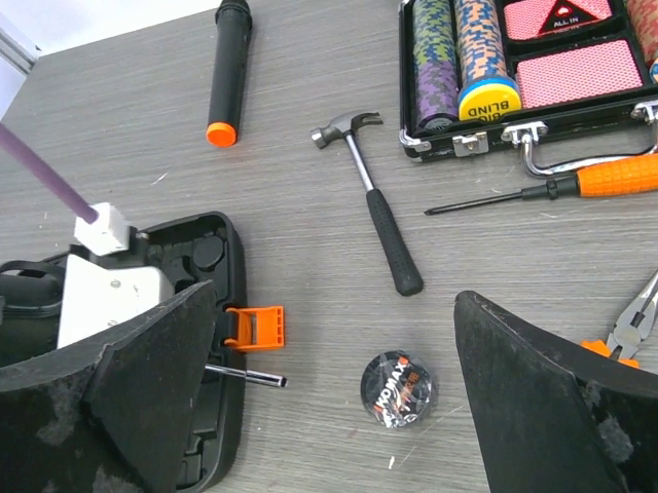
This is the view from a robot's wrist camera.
> When the case at (652, 105) is dragged toward the photo's centre, which side of it trails, left or right?
Right.
> Is there more horizontal room between the case at (652, 105) and the left edge of the photo than between it and the right edge?
Yes.
